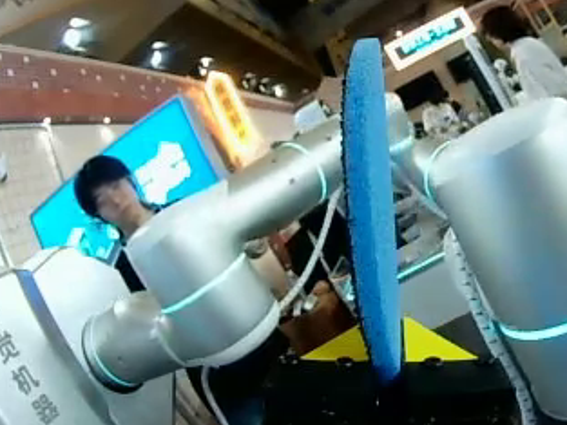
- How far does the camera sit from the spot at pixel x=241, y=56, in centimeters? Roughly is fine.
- 557 centimeters
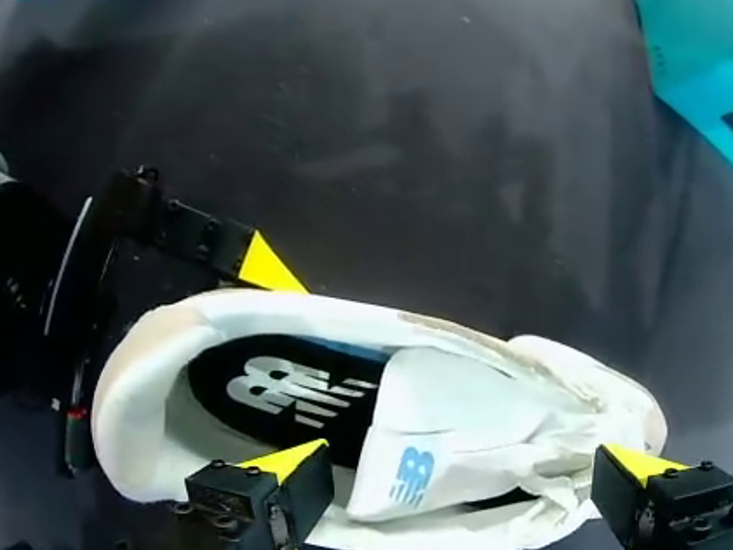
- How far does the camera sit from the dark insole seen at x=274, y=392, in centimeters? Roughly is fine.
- 14 centimeters
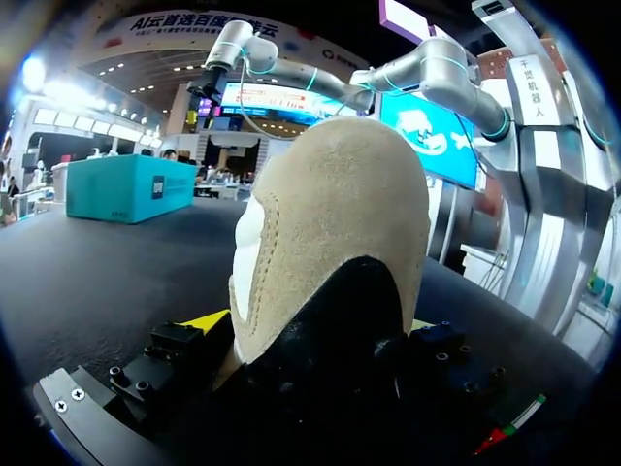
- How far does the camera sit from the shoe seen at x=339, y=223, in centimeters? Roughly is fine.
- 6 centimeters
